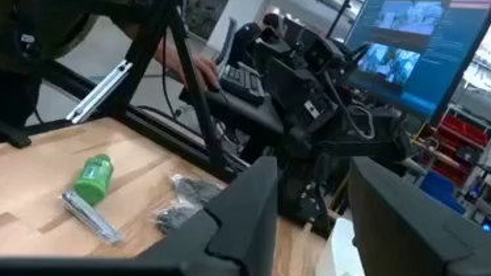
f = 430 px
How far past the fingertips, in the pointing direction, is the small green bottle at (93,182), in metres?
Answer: 0.330
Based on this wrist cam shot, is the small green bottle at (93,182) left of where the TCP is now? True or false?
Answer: True.
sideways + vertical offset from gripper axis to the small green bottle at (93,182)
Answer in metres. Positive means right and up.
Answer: (-0.218, -0.204)
